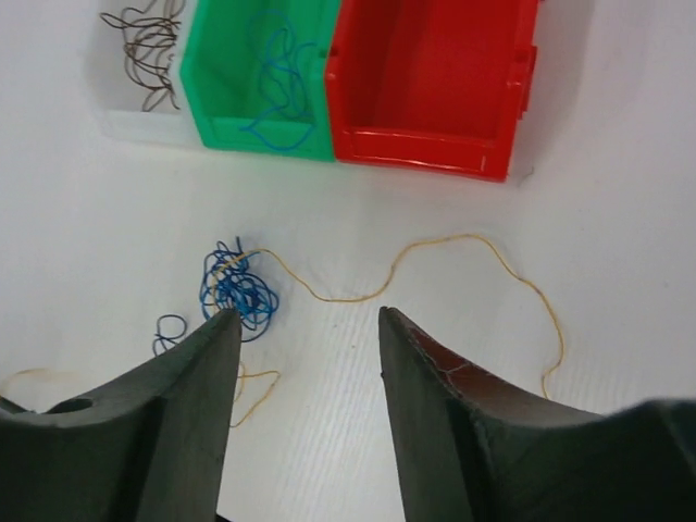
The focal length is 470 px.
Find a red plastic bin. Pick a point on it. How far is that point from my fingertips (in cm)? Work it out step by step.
Where the fingertips would meet: at (306, 315), depth: about 15.0 cm
Red plastic bin: at (431, 60), depth: about 35.7 cm
Ahead = object depth - fingertip depth = 35.7 - 15.0 = 20.7 cm
Right of the fingertips: about 9.2 cm
Down from the fingertips: about -17.1 cm
Distance = sqrt(ahead^2 + right^2 + down^2) = sqrt(20.7^2 + 9.2^2 + (-17.1)^2) = 28.4 cm
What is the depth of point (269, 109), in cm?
40.8
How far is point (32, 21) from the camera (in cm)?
56.6
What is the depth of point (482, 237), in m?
0.326
